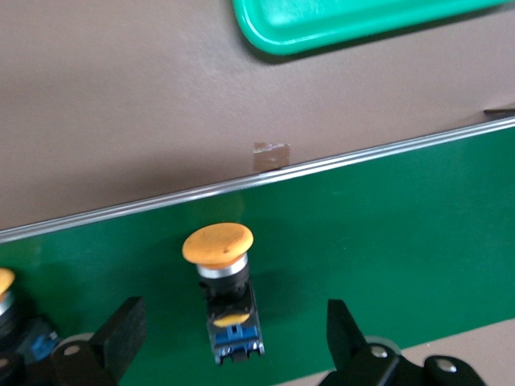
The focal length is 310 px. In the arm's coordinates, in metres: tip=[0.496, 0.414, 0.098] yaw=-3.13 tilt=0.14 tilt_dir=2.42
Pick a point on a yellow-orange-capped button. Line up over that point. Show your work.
Yellow-orange-capped button: at (217, 245)
Where the gripper would land: (237, 295)
Error right in the picture ≈ -0.011 m
Error up in the picture ≈ 0.029 m
Picture right, in the arm's axes = (cos(yaw), sin(yaw)) = (cos(-3.13), sin(-3.13)) = (-1.000, -0.012)
Picture up, in the arm's axes = (-sin(yaw), cos(yaw)) = (0.012, -1.000)
Move = error right × picture right + error up × picture up = -0.011 × (-1.000, -0.012) + 0.029 × (0.012, -1.000) = (0.011, -0.029) m
Goal = tip + move = (0.496, 0.414) + (0.011, -0.029) = (0.507, 0.385) m
Length of the move = √(0.011² + (-0.029)²) = 0.031 m
Lined up before moving (within 0.02 m)? 0.031 ≥ 0.02, so no
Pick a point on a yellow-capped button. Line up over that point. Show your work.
Yellow-capped button: at (6, 273)
Where the gripper would land: (237, 295)
Error right in the picture ≈ -0.132 m
Error up in the picture ≈ 0.014 m
Picture right, in the arm's axes = (cos(yaw), sin(yaw)) = (cos(-3.13), sin(-3.13)) = (-1.000, -0.012)
Picture up, in the arm's axes = (-sin(yaw), cos(yaw)) = (0.012, -1.000)
Move = error right × picture right + error up × picture up = -0.132 × (-1.000, -0.012) + 0.014 × (0.012, -1.000) = (0.132, -0.012) m
Goal = tip + move = (0.496, 0.414) + (0.132, -0.012) = (0.628, 0.402) m
Length of the move = √(0.132² + (-0.012)²) = 0.133 m
Lined up before moving (within 0.02 m)? 0.133 ≥ 0.02, so no
